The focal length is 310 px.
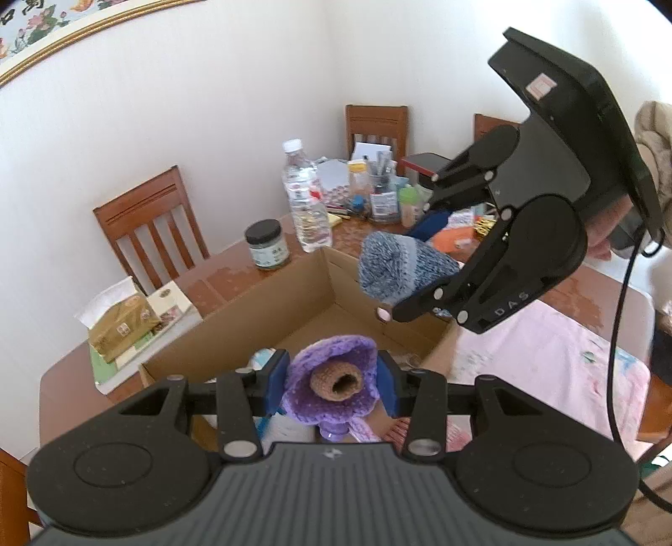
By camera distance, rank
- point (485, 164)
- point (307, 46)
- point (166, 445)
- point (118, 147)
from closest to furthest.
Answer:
point (166, 445) < point (485, 164) < point (118, 147) < point (307, 46)

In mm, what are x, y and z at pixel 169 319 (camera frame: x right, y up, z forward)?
(-283, -64, 491)

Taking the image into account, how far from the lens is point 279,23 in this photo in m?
1.05

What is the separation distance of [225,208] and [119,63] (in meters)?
0.81

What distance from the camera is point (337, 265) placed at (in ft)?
1.38

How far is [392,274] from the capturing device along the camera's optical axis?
0.21 m

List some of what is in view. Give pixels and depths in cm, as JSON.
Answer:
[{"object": "purple crocheted flower", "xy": [332, 387], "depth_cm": 13.1}]

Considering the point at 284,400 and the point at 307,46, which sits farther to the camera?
the point at 307,46

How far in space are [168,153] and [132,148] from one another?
15.5 cm

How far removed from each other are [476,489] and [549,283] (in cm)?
10.8

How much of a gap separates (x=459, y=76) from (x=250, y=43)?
0.88 m

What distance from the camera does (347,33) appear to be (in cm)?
114.7

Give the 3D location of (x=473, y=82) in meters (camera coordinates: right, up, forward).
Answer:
(0.527, 0.745, 0.903)

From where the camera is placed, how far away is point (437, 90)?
3.401 feet

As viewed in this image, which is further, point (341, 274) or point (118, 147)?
point (118, 147)

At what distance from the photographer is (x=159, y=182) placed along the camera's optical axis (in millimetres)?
1035

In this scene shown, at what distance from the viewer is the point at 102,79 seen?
0.73 meters

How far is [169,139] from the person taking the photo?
1024mm
